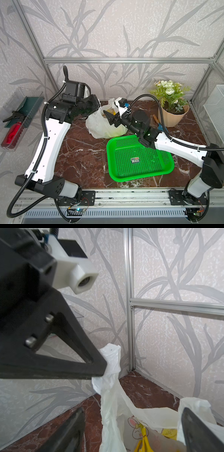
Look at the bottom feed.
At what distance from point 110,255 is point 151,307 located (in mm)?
289

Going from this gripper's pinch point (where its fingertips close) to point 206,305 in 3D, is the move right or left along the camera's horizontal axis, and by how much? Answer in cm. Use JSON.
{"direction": "right", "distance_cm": 28.7}

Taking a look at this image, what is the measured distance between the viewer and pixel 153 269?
53.2 cm

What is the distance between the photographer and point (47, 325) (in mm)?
104

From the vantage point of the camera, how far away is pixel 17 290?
0.087 meters

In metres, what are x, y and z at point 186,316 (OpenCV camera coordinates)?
(0.297, -0.087, 0.461)

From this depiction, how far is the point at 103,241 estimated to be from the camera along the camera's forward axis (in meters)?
0.554

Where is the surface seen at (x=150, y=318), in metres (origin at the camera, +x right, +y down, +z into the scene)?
(0.197, -0.101, 0.613)

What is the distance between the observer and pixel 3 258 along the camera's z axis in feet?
0.246

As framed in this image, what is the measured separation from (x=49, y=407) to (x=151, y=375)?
51.8 centimetres

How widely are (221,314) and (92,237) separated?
549mm

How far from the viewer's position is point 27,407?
55.3 centimetres

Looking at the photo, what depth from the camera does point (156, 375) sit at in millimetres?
673

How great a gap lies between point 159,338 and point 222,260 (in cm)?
35.5

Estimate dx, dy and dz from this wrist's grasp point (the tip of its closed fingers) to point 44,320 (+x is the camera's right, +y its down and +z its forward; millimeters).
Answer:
(-65, -65, 9)

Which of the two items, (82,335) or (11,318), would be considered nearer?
(11,318)

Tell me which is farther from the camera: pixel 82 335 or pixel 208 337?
pixel 208 337

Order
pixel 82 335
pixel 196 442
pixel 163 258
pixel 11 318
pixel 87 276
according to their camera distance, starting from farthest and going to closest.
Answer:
pixel 163 258 > pixel 87 276 > pixel 82 335 > pixel 11 318 > pixel 196 442

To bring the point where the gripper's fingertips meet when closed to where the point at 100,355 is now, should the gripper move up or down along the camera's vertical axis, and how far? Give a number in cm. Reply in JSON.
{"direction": "up", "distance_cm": 3.7}

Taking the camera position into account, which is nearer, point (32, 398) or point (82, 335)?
point (82, 335)

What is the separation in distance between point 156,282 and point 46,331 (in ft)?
1.783

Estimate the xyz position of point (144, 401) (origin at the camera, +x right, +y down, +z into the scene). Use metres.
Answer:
(0.150, 0.258, 0.549)

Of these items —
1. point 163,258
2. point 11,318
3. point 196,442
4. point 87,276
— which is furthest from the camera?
point 163,258

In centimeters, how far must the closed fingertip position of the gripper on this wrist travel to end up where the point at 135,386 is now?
58.6

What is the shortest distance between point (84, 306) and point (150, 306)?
0.292m

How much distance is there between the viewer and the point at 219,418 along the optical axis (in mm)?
433

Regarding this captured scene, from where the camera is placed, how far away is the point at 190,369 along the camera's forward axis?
496mm
